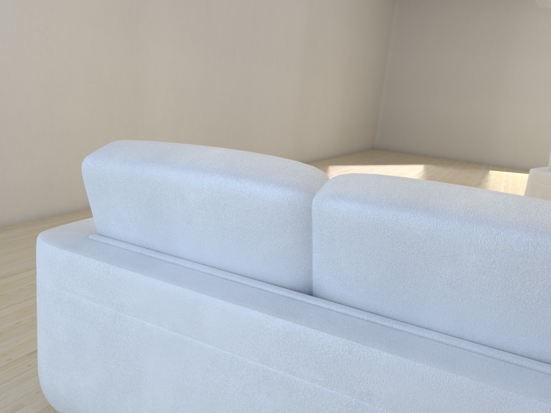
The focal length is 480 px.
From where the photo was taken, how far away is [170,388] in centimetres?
110

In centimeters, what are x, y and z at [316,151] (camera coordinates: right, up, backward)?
(67, 90, -787)

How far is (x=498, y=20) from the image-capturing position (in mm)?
9731

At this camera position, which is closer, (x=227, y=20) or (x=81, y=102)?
(x=81, y=102)

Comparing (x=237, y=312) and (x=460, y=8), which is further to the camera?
(x=460, y=8)

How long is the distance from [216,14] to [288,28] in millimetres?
1659

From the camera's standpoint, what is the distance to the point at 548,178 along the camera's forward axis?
4.19 m

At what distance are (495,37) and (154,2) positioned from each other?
827 centimetres

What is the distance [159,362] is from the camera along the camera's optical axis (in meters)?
1.10

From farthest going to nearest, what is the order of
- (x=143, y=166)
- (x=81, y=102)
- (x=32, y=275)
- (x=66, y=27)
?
1. (x=81, y=102)
2. (x=66, y=27)
3. (x=32, y=275)
4. (x=143, y=166)

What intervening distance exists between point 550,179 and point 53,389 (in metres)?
4.23

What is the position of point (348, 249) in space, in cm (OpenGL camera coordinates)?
(15, -9, -95)

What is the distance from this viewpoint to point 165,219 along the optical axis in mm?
1159

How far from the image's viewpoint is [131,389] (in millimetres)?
1158

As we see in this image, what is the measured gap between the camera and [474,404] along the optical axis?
0.80 metres

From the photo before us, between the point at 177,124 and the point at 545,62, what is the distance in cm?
831

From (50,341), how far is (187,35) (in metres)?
3.64

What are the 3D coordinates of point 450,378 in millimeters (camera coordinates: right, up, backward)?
(298, -292, -811)

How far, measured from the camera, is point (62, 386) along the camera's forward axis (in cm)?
128

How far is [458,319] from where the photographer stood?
91 cm

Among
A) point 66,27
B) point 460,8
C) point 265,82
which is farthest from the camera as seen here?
point 460,8

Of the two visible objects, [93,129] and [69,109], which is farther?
[93,129]

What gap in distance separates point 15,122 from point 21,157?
0.23 metres
